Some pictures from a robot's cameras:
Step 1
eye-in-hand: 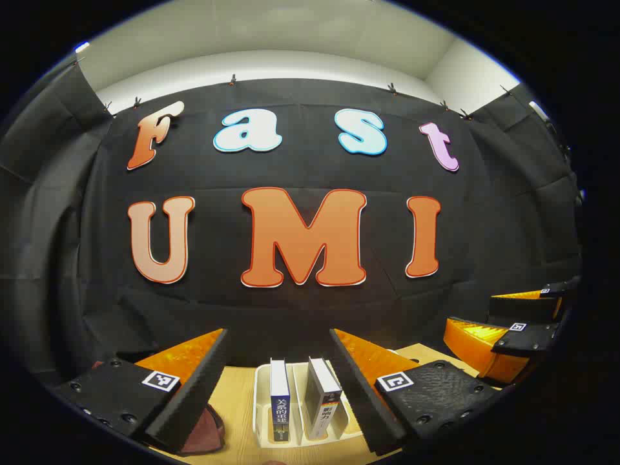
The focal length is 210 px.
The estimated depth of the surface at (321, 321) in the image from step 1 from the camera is 629 mm.
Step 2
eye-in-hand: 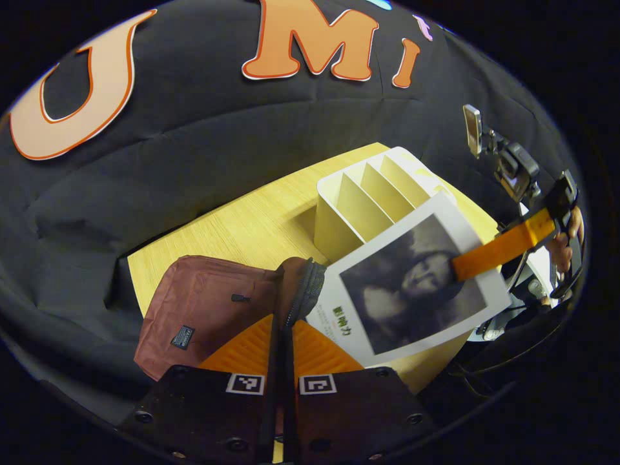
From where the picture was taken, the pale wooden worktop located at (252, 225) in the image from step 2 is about 546 mm away.
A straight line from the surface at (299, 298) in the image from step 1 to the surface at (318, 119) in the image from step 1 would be 704 mm long.
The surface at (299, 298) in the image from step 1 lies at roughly 609 mm from the camera.
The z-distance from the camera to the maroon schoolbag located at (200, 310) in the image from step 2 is 299 mm.
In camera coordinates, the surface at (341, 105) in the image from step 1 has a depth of 690 mm.
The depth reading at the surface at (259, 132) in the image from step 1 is 625 mm.
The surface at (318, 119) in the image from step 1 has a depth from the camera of 657 mm.
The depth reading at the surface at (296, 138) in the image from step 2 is 509 mm.
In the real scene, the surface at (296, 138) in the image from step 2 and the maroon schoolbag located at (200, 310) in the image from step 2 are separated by 518 mm, point to point.
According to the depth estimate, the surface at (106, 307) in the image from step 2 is 278 mm from the camera.
